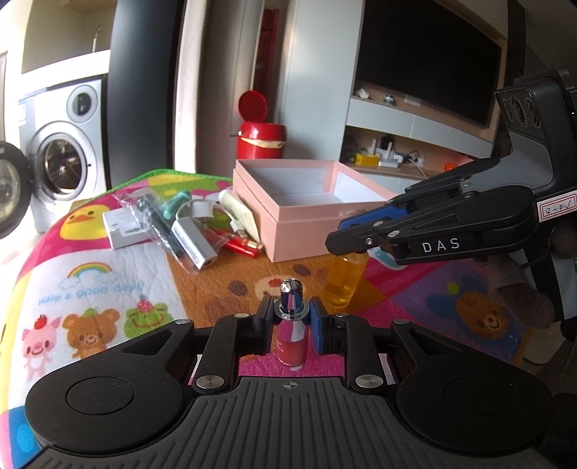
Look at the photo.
How far is the silver cap at pixel (291, 294) from me, looking through this camera (cm)?
=> 13.3 cm.
Say which is more distant from the camera: the white adapter at pixel (121, 224) or the point at (234, 66).
=> The point at (234, 66).
How much more remote from the camera is the point at (281, 130) than the mat at pixel (90, 260) (cm)?
=> 100.2 cm.
How much is the distance from the mat at pixel (90, 260) to the silver cap at pixel (291, 294) (cm)?
=> 26.0 cm.
Checking: how far is the point at (363, 78) from my camera right now (cm)?
=> 161.7 cm.
From where this photo was taken, how far away is the point at (128, 327) (cm)?
=> 19.1 cm.
